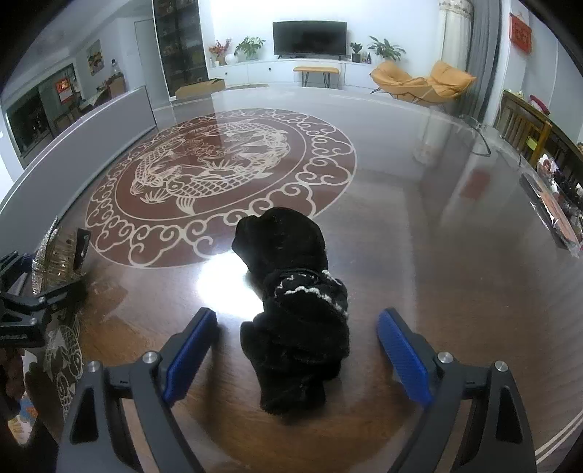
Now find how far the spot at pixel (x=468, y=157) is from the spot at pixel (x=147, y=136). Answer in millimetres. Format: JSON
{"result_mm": 571}
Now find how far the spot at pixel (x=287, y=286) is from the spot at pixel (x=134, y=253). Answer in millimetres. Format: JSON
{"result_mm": 140}
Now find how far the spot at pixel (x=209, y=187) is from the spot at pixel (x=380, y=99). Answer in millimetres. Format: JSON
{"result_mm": 483}
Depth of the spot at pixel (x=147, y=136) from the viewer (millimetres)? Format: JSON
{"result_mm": 313}
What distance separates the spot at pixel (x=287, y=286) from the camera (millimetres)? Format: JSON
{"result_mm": 89}
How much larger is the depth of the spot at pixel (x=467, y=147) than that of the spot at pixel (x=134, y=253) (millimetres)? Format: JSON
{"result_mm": 149}
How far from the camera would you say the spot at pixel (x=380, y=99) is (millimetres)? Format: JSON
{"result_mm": 429}
